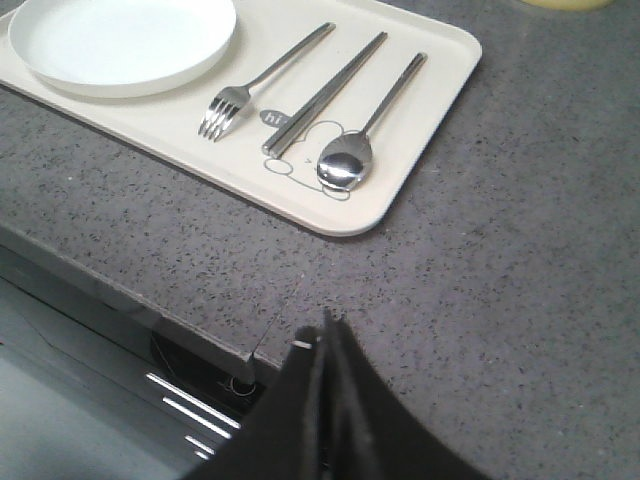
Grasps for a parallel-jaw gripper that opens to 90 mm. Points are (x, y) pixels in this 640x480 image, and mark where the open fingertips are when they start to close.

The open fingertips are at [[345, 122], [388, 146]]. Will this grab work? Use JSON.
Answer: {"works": true}

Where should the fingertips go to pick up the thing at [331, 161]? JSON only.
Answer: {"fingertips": [[307, 152], [381, 181]]}

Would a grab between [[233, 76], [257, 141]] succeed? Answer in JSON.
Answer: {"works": true}

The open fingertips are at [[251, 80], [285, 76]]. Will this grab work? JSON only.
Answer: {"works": false, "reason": "slips"}

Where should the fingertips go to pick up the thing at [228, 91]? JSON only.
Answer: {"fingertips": [[254, 71], [282, 84]]}

